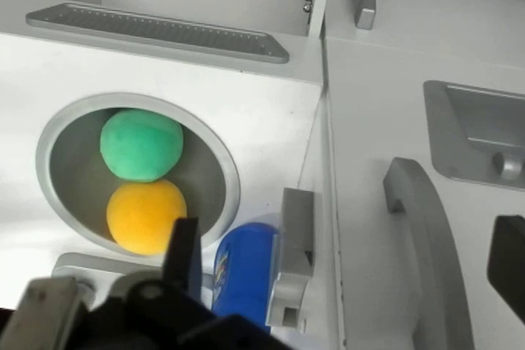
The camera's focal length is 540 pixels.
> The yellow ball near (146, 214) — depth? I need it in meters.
0.429
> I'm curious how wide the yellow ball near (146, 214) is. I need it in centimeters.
6.5
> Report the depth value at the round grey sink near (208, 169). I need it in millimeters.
424
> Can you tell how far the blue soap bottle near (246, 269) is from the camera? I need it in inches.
15.0
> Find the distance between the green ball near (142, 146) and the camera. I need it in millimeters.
415
